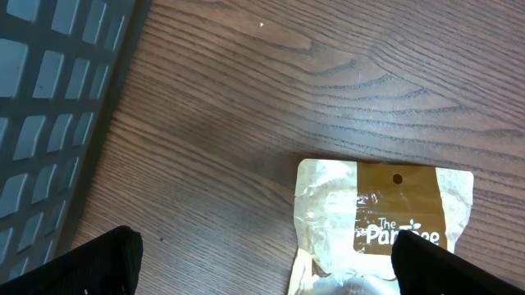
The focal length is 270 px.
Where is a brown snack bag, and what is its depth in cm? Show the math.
Location: (363, 201)
Edges: (296, 226), (458, 237)
Span in the image = √((458 − 296)² + (237 − 226)²) = 162 px
Actual span ≈ 12.5 cm
Depth = focal length × actual span / span in the image = 270 × 12.5 / 162 = 20.8 cm
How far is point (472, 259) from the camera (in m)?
0.230
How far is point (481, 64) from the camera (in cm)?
21.2
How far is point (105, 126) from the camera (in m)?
0.238
